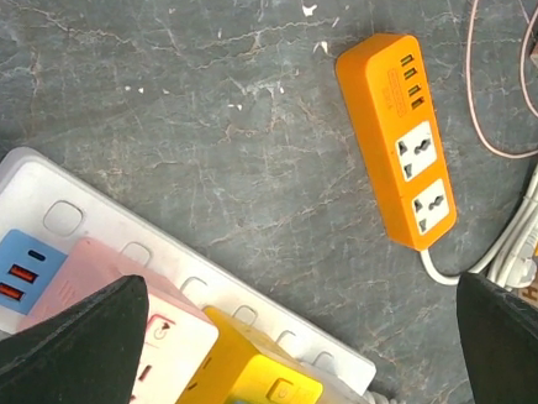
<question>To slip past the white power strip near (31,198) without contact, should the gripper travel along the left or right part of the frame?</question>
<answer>right</answer>
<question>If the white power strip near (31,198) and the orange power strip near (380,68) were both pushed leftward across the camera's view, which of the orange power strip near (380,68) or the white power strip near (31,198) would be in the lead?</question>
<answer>the white power strip</answer>
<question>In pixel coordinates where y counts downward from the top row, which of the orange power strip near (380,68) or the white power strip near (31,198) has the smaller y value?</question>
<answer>the orange power strip</answer>
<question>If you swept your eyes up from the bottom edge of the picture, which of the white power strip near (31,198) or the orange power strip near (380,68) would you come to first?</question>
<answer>the white power strip</answer>
